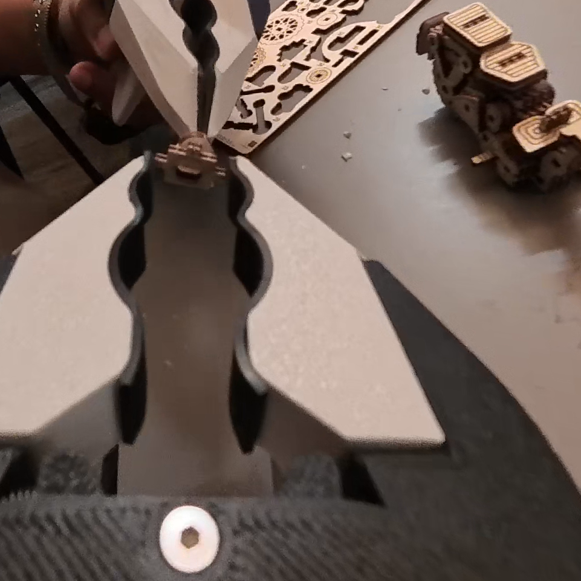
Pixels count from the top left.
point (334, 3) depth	0.31 metres
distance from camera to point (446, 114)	0.24 metres
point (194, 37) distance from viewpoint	0.19 metres
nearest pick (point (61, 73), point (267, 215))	point (267, 215)
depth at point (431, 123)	0.24 metres
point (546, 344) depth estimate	0.18 metres
